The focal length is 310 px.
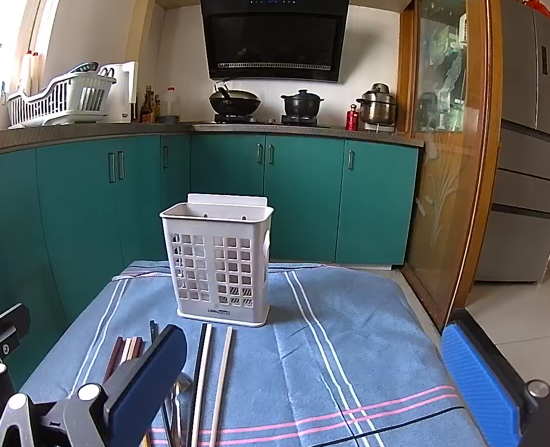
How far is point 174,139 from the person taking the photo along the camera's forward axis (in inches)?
56.45

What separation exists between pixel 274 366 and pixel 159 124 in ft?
3.989

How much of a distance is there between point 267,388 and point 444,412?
201 millimetres

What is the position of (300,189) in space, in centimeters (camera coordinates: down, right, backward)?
(-18.8, 14.0, -167.6)

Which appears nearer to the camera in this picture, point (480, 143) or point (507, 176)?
point (480, 143)

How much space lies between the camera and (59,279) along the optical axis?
2.263 feet

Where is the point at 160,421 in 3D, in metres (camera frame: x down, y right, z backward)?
(0.196, -0.124, -0.249)

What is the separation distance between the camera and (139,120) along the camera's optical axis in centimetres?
169.7

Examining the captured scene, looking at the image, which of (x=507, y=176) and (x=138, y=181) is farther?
(x=507, y=176)

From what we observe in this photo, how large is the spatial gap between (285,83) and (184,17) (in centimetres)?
100.1

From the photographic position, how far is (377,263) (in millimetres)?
1765

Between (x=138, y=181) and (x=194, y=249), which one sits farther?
(x=138, y=181)

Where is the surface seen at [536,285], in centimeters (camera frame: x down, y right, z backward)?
(40.8, 177.4, -150.6)

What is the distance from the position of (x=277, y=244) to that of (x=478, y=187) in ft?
3.716

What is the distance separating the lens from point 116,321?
15.98 inches

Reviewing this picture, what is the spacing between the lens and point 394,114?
1.872 metres

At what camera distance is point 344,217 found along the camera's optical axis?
5.575 ft

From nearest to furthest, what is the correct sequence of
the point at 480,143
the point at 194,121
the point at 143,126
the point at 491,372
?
the point at 491,372 < the point at 480,143 < the point at 143,126 < the point at 194,121

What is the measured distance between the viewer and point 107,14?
50.49 inches

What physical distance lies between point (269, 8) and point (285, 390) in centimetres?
193.4

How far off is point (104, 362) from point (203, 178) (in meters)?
1.459

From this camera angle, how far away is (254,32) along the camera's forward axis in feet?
5.581

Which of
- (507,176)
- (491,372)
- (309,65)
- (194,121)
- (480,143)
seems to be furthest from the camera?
(194,121)
